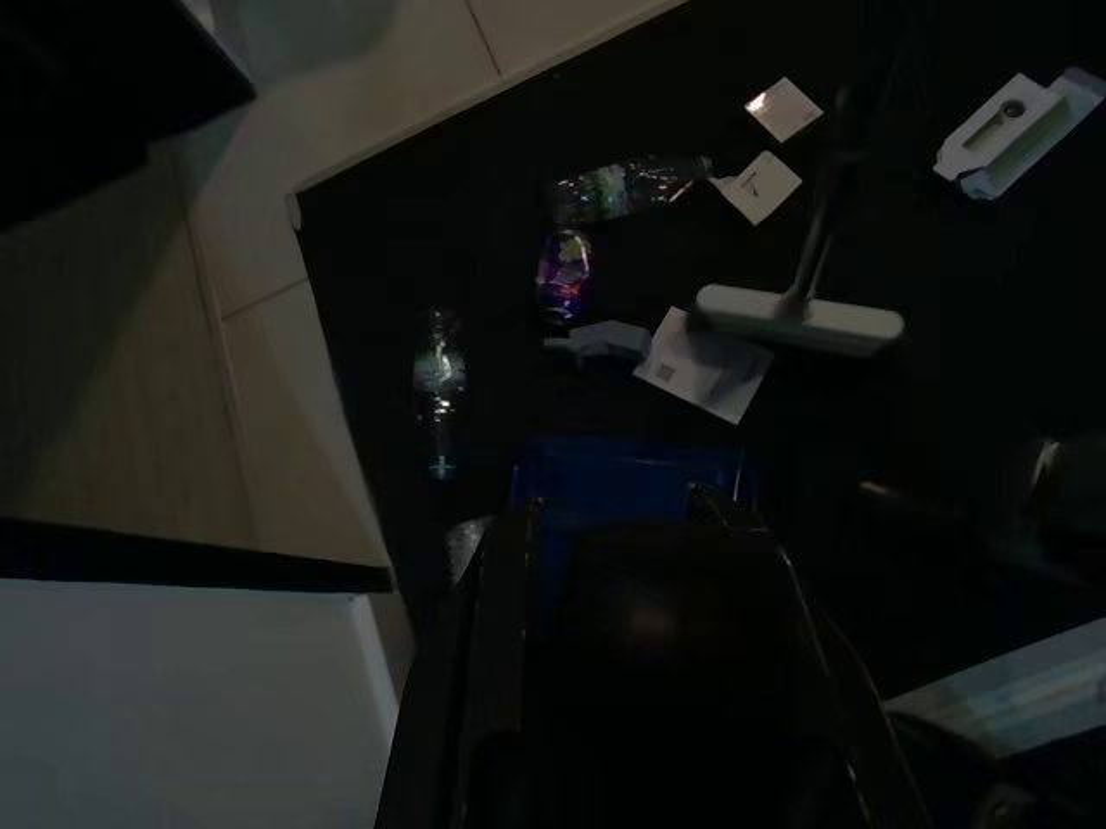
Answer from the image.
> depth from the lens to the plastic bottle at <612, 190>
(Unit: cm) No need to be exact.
Close to 76 cm.
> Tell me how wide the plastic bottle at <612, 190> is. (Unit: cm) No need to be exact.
5 cm, roughly.
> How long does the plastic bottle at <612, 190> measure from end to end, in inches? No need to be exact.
Around 7 in, longest side.
